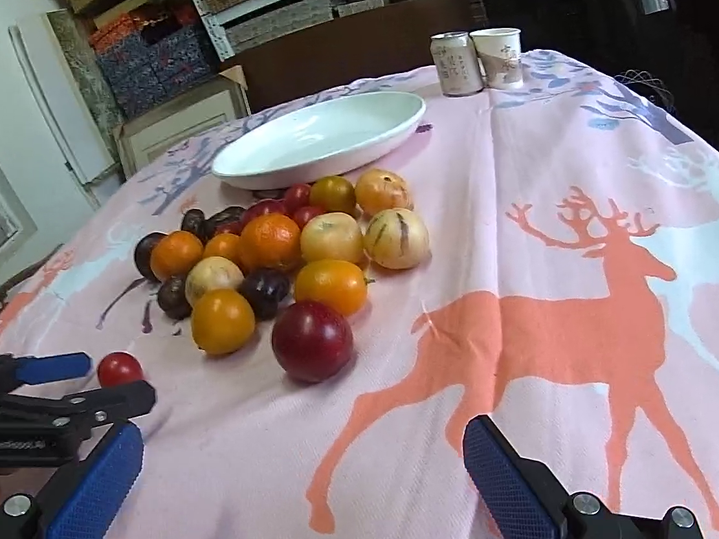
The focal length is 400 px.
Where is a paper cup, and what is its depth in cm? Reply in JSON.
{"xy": [498, 46], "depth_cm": 39.7}
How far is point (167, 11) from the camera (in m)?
1.405
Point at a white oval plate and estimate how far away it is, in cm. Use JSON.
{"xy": [340, 134], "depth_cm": 46.2}
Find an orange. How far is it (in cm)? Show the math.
Position in the image: (333, 283)
Edges: (298, 274), (366, 295)
Size in pixels = sqrt((366 - 298)^2 + (295 - 274)^2) = 71 px
True size ≈ 3.9 cm
Distance from the camera = focal length * true size / size in pixels = 400 * 3.9 / 71 = 22.0 cm
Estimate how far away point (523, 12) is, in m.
0.786
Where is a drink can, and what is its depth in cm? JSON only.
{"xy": [455, 58], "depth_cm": 43.6}
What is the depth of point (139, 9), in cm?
126.5
